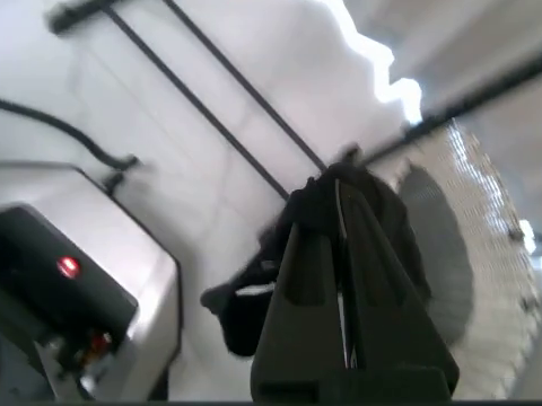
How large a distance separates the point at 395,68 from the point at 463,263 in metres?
0.62

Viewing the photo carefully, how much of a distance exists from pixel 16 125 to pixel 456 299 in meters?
1.03

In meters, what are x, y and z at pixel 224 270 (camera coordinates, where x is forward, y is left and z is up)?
(0.917, 0.114, -0.166)

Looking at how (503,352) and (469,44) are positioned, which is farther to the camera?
(469,44)

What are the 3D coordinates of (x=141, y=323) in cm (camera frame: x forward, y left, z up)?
(61.7, 21.1, -19.8)

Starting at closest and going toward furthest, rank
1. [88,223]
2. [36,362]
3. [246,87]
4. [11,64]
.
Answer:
[36,362] → [88,223] → [11,64] → [246,87]

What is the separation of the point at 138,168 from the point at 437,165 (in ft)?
2.23

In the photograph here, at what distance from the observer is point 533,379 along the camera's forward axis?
1100mm

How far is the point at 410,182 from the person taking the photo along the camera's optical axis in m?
0.81

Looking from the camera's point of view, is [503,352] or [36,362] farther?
[503,352]

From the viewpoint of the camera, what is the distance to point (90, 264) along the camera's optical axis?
0.61 m

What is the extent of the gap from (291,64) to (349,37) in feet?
0.73

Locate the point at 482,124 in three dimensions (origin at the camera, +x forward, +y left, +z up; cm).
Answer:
(104.3, -63.2, 23.5)

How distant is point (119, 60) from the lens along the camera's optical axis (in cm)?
90.9

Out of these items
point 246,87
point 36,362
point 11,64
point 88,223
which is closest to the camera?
point 36,362

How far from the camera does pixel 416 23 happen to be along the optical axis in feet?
3.14

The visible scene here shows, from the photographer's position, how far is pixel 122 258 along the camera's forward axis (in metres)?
0.62

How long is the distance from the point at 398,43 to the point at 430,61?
0.13 meters

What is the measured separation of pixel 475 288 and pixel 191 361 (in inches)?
26.23

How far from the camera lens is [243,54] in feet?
3.33

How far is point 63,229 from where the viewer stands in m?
0.60

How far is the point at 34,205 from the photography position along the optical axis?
0.59 metres

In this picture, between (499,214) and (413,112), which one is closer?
(499,214)
